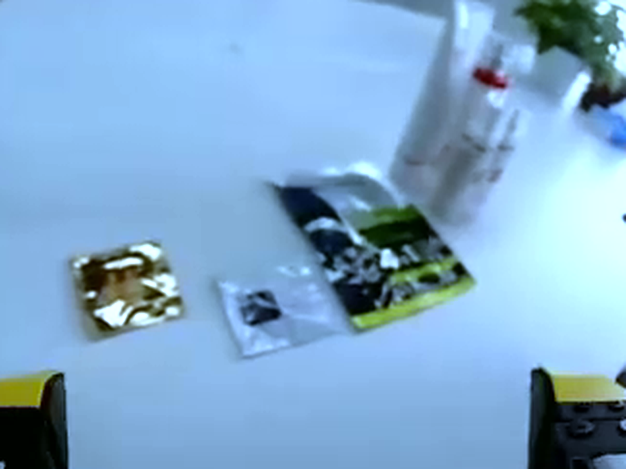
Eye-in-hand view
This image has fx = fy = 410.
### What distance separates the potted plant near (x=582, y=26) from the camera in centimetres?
The distance from the camera to the potted plant near (x=582, y=26) is 78.4 cm.

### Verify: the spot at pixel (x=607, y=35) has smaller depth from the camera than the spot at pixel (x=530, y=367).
Nope

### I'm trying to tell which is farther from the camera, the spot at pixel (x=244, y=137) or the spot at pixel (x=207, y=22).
From the camera's viewpoint, the farther of the spot at pixel (x=244, y=137) and the spot at pixel (x=207, y=22) is the spot at pixel (x=207, y=22).

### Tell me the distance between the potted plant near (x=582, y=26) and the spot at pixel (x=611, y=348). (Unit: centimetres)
Straight-line distance, the potted plant near (x=582, y=26) to the spot at pixel (x=611, y=348): 90.2 cm.

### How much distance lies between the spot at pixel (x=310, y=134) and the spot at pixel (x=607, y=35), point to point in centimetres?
Straight-line distance, the spot at pixel (x=310, y=134) to the spot at pixel (x=607, y=35): 95.2 cm.

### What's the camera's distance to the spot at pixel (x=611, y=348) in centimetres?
In this image, the depth of the spot at pixel (x=611, y=348) is roughly 29.4 cm.

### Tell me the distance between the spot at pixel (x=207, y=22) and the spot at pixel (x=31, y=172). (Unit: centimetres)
As the crow flies, the spot at pixel (x=207, y=22) to the spot at pixel (x=31, y=172) is 47.7 cm.

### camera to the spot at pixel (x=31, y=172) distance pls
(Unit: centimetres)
Relative to the camera, the spot at pixel (x=31, y=172) sits at a depth of 27.2 cm.

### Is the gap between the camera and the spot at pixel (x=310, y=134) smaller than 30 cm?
Nope

